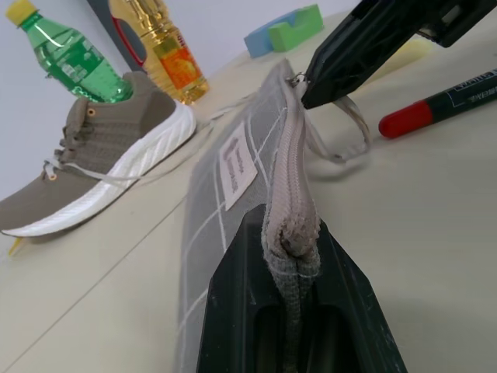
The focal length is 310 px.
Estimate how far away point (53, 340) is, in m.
0.20
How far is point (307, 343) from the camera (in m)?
0.06
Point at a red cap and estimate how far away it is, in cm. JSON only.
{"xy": [416, 116], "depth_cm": 20.2}
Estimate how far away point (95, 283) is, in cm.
23.9
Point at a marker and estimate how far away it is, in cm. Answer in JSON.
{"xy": [475, 92], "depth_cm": 19.4}
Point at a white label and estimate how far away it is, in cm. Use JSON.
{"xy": [238, 171], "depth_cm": 15.9}
